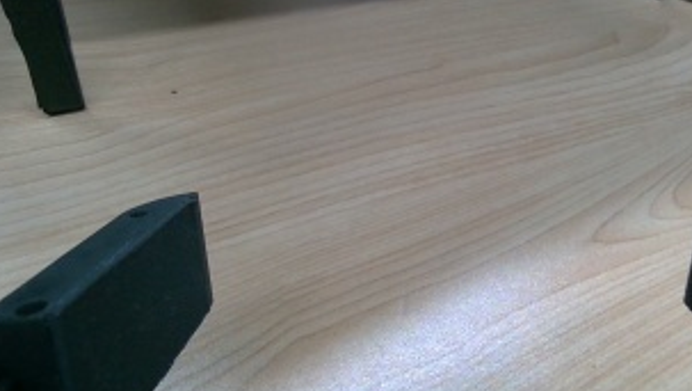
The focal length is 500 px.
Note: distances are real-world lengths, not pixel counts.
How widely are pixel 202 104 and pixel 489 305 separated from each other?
0.671 feet

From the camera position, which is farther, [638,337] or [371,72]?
[371,72]

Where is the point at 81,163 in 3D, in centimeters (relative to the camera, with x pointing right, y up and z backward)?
(-13.2, 1.6, -26.3)

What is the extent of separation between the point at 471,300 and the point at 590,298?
0.169 feet

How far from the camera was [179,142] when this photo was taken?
0.277 m

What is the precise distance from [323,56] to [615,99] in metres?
0.208

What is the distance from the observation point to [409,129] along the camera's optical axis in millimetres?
288

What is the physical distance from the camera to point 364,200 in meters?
0.243

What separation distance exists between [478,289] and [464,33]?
26.0cm

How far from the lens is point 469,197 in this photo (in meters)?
0.245

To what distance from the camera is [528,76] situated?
34.4 cm

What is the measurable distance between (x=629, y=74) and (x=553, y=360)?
27.0 cm

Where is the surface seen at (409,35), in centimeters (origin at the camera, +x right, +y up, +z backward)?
(5.1, 12.6, -38.4)

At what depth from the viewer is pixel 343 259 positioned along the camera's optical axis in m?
0.215

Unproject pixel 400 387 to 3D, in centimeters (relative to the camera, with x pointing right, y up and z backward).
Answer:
(1.9, -6.7, -17.3)

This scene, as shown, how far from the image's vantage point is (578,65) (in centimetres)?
36.0

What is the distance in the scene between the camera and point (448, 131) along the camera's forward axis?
0.288 m

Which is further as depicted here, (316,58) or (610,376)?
(316,58)

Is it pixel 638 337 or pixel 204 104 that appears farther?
pixel 204 104

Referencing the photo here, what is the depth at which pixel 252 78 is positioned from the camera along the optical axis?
1.075 ft

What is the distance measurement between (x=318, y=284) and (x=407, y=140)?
0.365 ft
